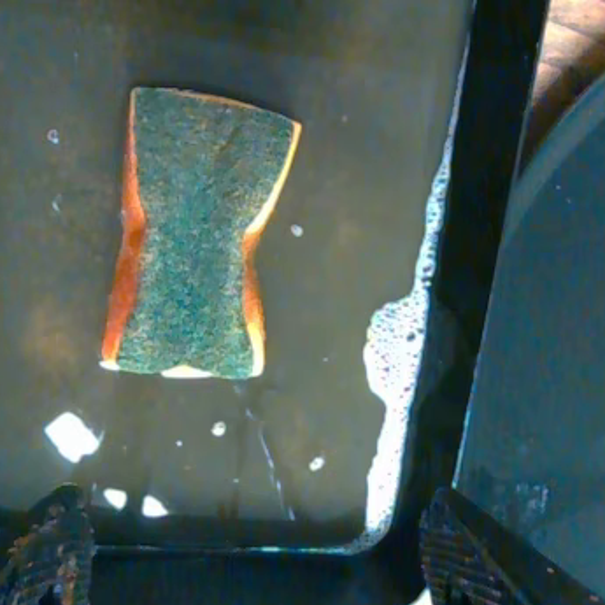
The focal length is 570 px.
Q1. What planar move lines the claw up with the wet rectangular black tray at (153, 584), no forward motion, in cm?
A1. Left by 3.7 cm, down by 10.6 cm.

Q2. Which way should the end effector shift to line up with the sponge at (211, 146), left or right?
A2. Left.

